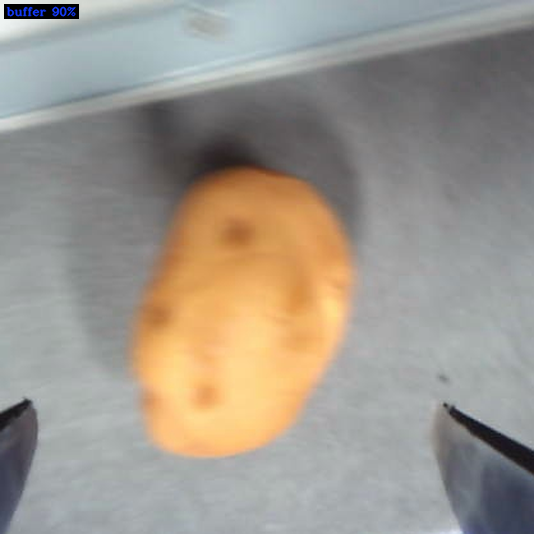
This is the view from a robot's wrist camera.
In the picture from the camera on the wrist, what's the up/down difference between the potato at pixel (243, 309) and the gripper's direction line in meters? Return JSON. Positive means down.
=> {"down_m": -0.008}
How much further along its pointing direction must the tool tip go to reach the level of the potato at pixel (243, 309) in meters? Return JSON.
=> {"estimate_m": 0.047}
